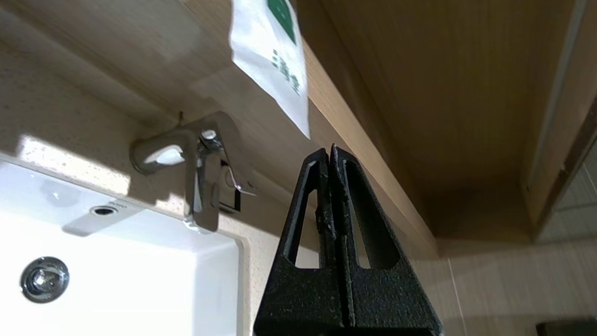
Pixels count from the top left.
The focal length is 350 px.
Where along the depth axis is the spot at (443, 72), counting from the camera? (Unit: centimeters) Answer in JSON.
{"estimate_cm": 44.0}
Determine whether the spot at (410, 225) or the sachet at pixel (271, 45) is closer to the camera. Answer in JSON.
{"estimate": "sachet at pixel (271, 45)"}
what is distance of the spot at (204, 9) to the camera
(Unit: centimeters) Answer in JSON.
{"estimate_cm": 16.3}
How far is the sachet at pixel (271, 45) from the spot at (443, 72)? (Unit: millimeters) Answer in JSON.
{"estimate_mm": 353}
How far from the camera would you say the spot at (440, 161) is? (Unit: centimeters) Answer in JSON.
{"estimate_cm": 64.8}
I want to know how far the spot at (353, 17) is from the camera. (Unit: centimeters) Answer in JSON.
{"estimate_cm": 36.4}
